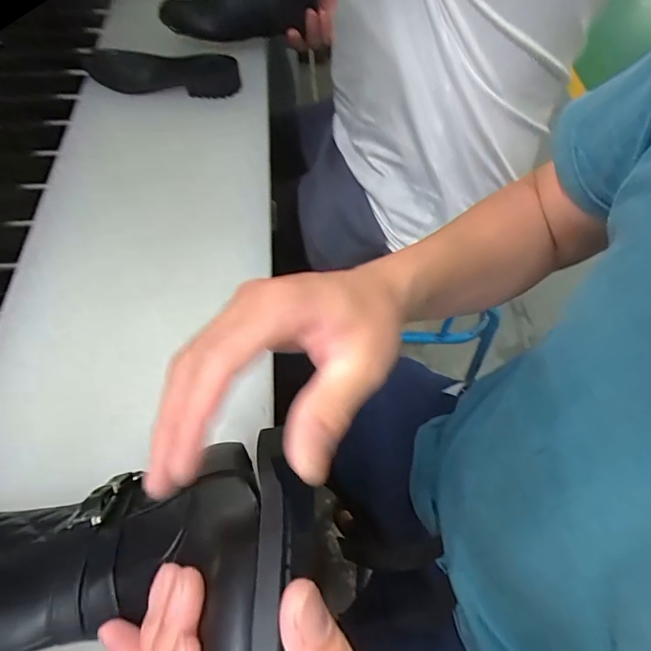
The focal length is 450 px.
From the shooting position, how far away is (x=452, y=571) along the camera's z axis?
0.391 m

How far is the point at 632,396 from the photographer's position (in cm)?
22.1

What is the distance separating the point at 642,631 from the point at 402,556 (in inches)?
8.69

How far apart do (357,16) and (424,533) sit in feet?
1.790

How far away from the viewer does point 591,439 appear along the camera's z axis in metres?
0.243

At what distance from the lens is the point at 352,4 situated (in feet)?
1.574

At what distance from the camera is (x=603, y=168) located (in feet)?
0.995

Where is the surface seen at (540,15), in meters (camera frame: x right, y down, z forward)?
(0.217, -0.313, 0.458)

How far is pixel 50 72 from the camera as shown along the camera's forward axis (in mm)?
733

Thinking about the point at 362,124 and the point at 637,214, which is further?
the point at 362,124

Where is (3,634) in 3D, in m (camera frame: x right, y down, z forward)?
(-0.153, 0.147, 0.216)

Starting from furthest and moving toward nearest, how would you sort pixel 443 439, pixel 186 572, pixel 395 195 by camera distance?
pixel 395 195 → pixel 443 439 → pixel 186 572

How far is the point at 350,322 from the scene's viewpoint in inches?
9.05

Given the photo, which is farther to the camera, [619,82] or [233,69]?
[233,69]

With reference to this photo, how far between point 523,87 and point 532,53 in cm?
3.7

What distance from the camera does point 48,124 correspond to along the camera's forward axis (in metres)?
0.650

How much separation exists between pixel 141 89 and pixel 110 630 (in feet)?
1.961

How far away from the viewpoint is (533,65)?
1.643 feet

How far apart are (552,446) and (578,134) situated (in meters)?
0.221

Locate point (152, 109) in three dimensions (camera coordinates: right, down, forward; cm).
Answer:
(-23.3, -29.2, 61.2)

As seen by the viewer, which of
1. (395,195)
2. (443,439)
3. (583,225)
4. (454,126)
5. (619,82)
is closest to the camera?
(619,82)

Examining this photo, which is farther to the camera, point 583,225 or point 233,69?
point 233,69

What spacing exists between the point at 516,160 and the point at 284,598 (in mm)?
614
